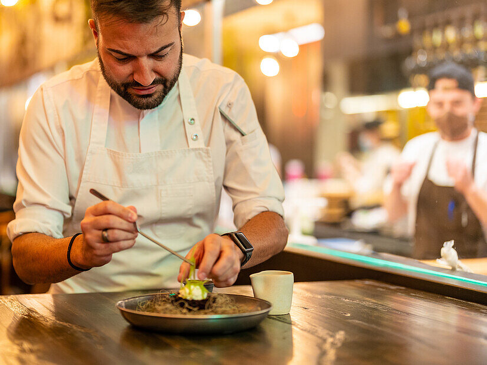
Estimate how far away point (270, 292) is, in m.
1.311
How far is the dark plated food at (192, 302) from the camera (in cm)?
117.4
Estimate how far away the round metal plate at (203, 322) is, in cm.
110.4
